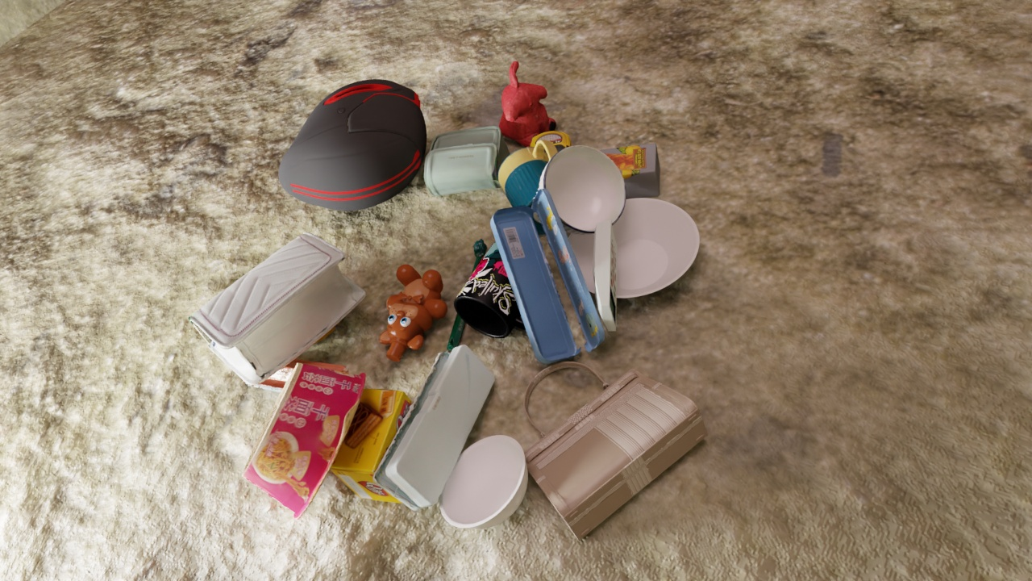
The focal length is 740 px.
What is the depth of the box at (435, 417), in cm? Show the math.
Edge pixels: (474, 352), (400, 502)
Real span ~ 19.0 cm
Span in the image = sqrt((474 - 400)**2 + (502 - 352)**2) = 167 px
Depth = focal length * real span / span in the image = 740 * 19.0 / 167 = 84.2 cm
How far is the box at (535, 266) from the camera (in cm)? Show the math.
Edge pixels: (516, 206), (574, 357)
Real span ~ 19.6 cm
Span in the image = sqrt((574 - 516)**2 + (357 - 206)**2) = 162 px
Depth = focal length * real span / span in the image = 740 * 19.6 / 162 = 89.5 cm
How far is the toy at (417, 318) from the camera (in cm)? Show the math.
Edge pixels: (412, 266), (393, 361)
Real span ~ 13.0 cm
Span in the image = sqrt((412 - 393)**2 + (361 - 266)**2) = 97 px
Depth = focal length * real span / span in the image = 740 * 13.0 / 97 = 99.2 cm
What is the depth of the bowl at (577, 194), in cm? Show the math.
Edge pixels: (583, 145), (584, 232)
Real span ~ 11.5 cm
Span in the image = sqrt((584 - 583)**2 + (232 - 145)**2) = 87 px
Depth = focal length * real span / span in the image = 740 * 11.5 / 87 = 97.8 cm
